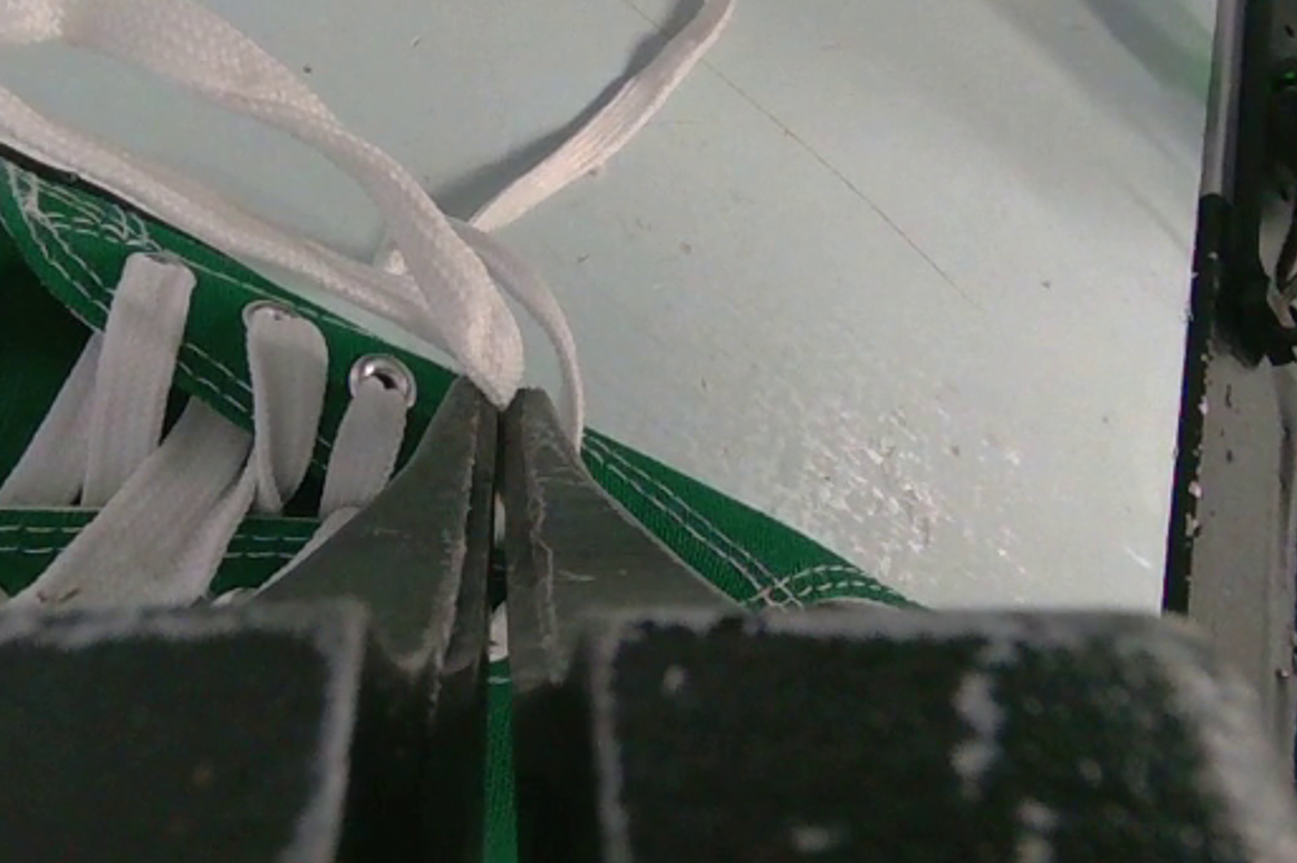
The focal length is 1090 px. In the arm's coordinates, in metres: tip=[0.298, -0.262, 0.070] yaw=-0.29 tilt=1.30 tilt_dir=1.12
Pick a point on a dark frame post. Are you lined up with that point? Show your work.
Dark frame post: pixel (1247, 175)
Going straight down, the gripper lands at: (334, 484)
Offset right in the image ≈ 0.361 m
Offset up in the image ≈ 0.151 m
Image right, in the arm's axes = (cos(yaw), sin(yaw)) = (cos(-0.29), sin(-0.29)) = (0.958, -0.286)
Image up, in the arm's axes = (-sin(yaw), cos(yaw)) = (0.286, 0.958)
Move = offset right × image right + offset up × image up = 0.361 × (0.958, -0.286) + 0.151 × (0.286, 0.958) = (0.389, 0.041) m
New position = tip + move = (0.298, -0.262) + (0.389, 0.041) = (0.687, -0.221) m
Length of the move = √(0.389² + 0.041²) = 0.391 m
Lined up (within 0.02 m)? 0.391 ≥ 0.02, so no
